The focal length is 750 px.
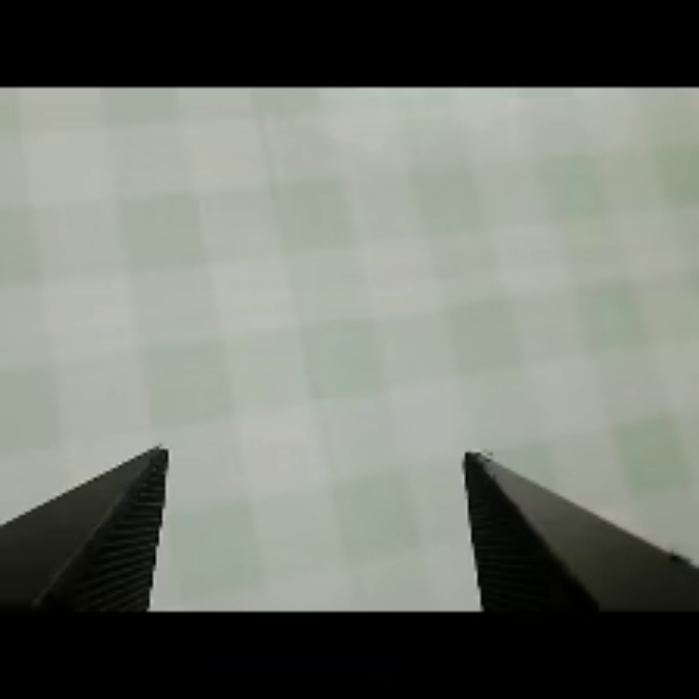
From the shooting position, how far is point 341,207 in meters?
0.400

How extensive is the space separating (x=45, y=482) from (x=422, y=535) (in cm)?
17.7

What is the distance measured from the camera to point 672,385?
1.370ft

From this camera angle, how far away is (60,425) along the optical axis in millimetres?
341

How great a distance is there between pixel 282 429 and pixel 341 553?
0.214 feet

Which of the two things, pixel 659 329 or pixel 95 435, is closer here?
pixel 95 435

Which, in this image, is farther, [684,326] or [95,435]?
[684,326]

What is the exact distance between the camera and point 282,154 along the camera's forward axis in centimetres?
40.0

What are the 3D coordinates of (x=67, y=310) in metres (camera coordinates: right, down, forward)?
(-0.122, -0.024, 0.354)

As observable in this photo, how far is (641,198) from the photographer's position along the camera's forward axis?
44.6 cm

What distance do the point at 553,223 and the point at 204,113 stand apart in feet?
0.667

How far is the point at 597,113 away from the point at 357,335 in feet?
0.701

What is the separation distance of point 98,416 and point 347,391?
120mm

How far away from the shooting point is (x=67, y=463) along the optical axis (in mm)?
337

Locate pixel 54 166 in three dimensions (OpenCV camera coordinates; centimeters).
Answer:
(-13.4, -9.6, 37.0)

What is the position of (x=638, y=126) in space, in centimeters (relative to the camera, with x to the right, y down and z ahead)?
(19.1, -14.4, 45.8)

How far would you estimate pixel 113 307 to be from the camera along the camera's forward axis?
360 millimetres

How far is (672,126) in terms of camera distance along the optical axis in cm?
46.5

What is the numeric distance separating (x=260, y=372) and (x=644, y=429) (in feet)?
0.692

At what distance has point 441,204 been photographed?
41.4 cm
